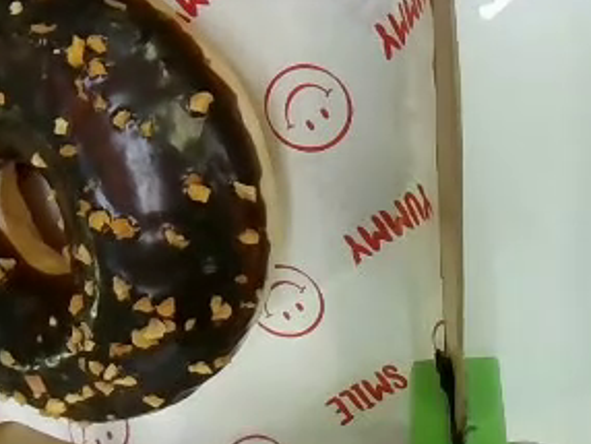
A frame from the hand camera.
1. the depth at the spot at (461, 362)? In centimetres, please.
Around 13.0 centimetres.
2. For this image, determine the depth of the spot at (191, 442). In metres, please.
Its depth is about 0.179 metres.
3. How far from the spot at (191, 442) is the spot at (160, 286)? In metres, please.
approx 0.068 metres
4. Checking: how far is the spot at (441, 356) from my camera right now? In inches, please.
5.9 inches or so.
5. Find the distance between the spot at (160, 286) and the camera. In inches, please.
I'd say 5.0 inches.
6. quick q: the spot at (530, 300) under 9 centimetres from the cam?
no
